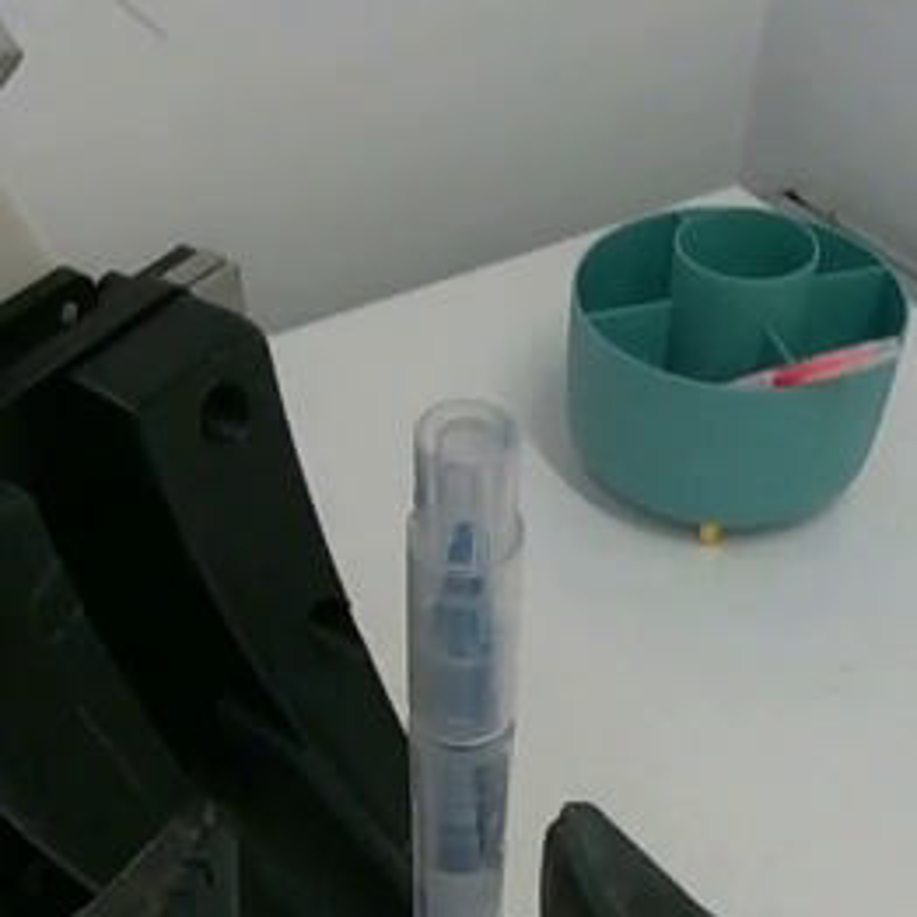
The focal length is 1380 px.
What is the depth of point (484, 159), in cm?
86.0
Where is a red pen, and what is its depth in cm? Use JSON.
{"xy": [817, 369], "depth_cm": 55.6}
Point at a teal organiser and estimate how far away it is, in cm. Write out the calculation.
Position in the image: (726, 442)
Edge pixels: (570, 360), (894, 385)
Apparent span = √((894 - 570)² + (385 - 360)²) = 325 px
Real span ≈ 13.9 cm
Depth = focal length × real span / apparent span = 1380 × 13.9 / 325 = 59.0 cm
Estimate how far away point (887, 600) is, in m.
0.606
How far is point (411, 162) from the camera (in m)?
0.836
